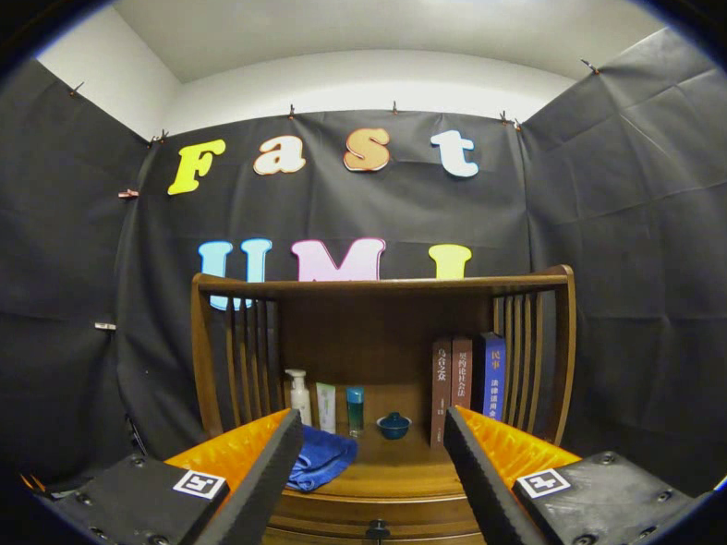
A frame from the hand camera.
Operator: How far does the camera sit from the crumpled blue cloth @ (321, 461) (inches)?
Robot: 15.6
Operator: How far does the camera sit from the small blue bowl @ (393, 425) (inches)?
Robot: 22.2
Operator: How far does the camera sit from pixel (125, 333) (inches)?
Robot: 39.5
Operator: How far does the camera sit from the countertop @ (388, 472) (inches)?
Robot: 16.8
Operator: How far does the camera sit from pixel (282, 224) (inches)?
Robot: 45.4
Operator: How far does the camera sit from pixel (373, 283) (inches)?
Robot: 15.3
